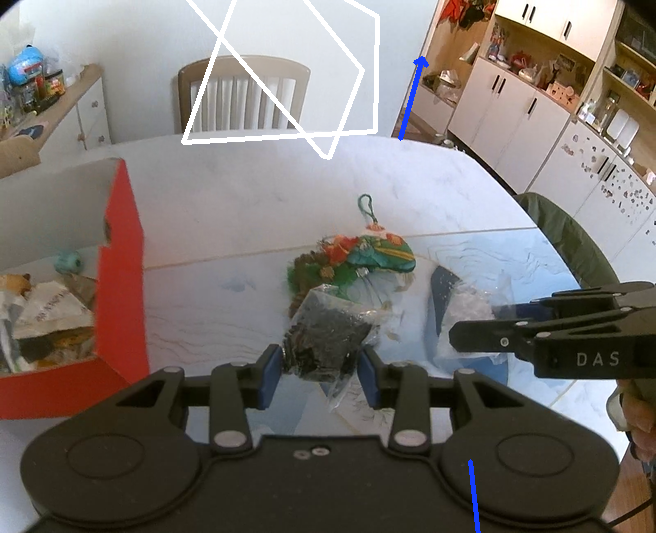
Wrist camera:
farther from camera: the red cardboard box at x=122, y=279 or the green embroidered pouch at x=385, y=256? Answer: The green embroidered pouch is further away.
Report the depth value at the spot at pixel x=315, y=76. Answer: The depth is 104.1cm.
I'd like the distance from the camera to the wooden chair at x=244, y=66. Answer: Somewhere near 82.1cm.
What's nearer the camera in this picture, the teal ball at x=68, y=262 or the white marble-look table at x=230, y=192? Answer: The teal ball is the nearer one.
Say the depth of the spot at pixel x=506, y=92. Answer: The depth is 170.5cm.
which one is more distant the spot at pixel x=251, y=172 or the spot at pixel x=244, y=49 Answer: The spot at pixel x=244, y=49 is further.
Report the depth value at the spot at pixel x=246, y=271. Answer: Approximately 32.2cm.
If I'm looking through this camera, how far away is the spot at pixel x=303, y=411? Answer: Maybe 24.5cm.
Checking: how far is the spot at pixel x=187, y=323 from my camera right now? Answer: Depth: 27.2cm.
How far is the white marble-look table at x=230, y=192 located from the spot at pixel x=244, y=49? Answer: 86.5cm or so.
